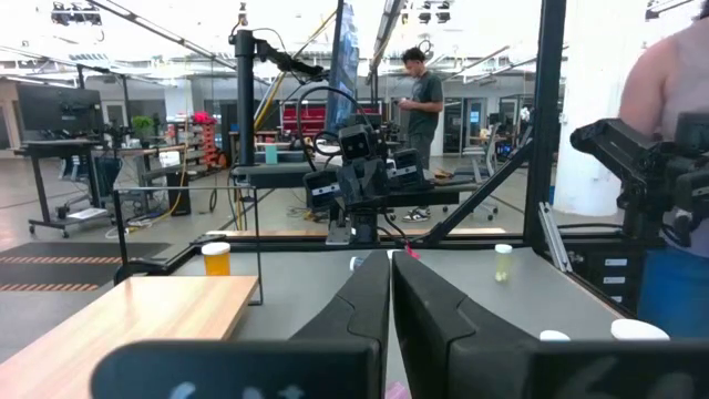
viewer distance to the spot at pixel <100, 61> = 403 centimetres
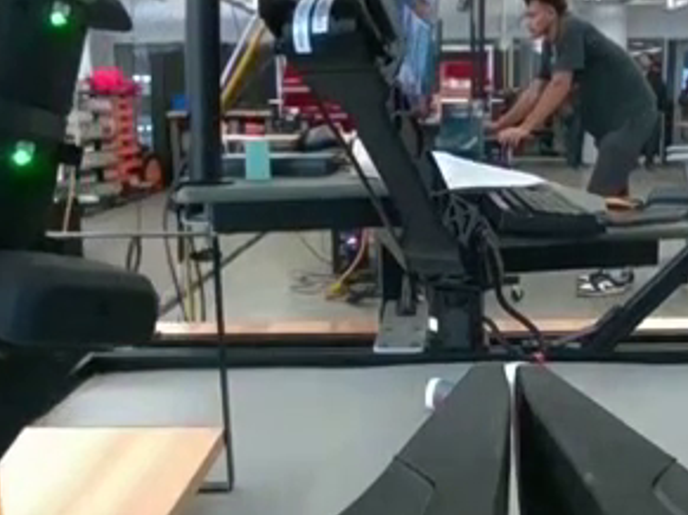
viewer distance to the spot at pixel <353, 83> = 60 centimetres
